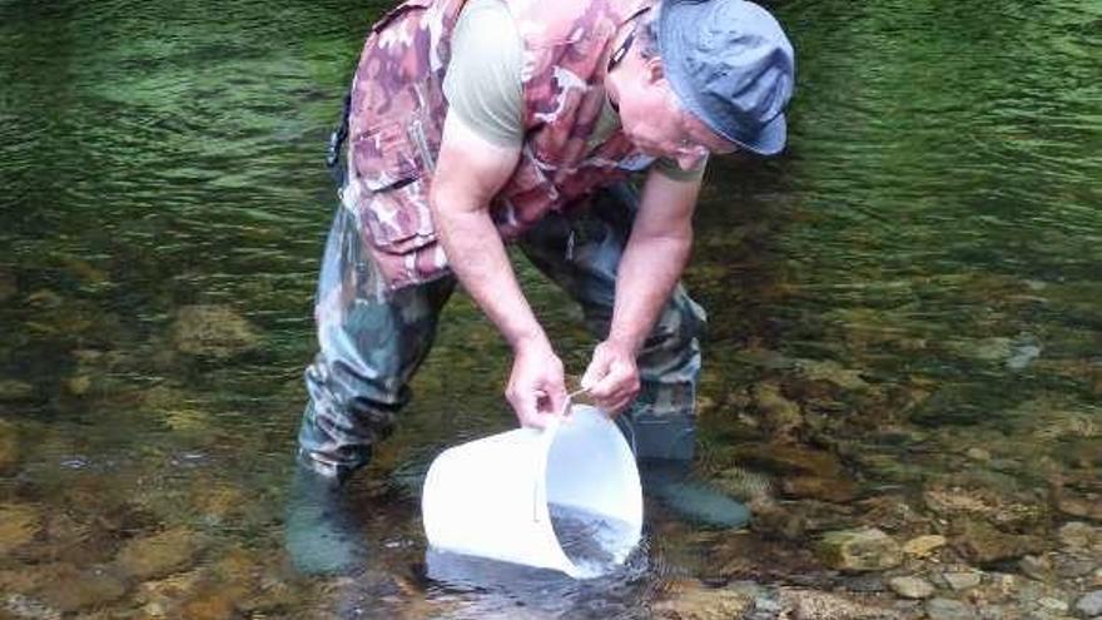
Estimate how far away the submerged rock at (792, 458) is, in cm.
384.2
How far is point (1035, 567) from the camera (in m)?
3.375
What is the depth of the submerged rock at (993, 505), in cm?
363.3
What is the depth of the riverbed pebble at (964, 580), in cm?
333.0
